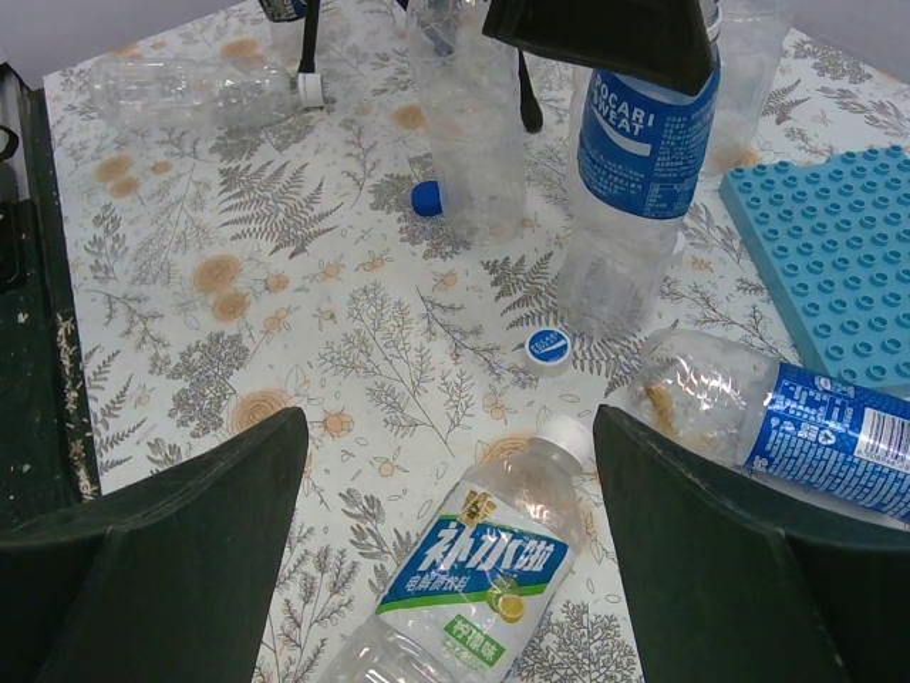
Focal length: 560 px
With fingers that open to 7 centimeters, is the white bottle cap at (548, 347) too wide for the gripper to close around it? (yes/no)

no

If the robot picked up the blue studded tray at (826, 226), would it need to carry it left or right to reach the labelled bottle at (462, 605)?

left

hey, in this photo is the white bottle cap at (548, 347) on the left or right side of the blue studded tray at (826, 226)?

left

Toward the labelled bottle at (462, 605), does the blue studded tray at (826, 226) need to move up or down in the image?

down

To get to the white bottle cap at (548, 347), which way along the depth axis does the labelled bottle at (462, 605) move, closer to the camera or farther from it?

farther

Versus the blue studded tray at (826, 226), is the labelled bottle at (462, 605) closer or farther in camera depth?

closer

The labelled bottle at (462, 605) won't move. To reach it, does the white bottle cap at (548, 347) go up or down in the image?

down

